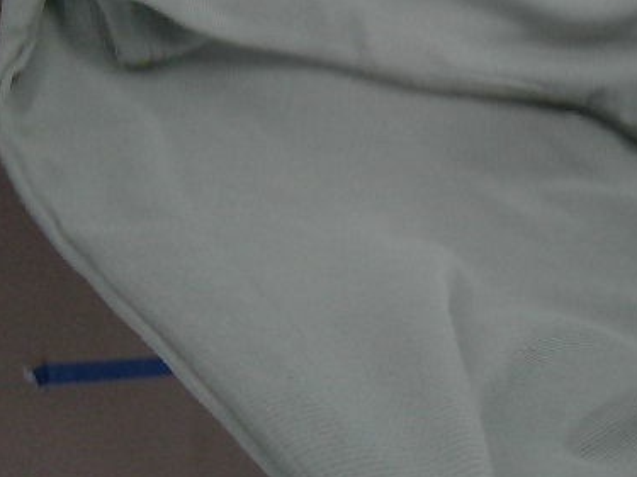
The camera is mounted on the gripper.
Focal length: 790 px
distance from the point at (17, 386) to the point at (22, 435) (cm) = 2.3
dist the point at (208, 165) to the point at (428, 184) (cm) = 11.4
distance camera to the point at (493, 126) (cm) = 41.9
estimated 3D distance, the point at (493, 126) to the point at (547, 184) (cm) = 4.6
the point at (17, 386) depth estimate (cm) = 38.0
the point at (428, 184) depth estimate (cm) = 39.7
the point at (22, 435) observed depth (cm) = 38.2
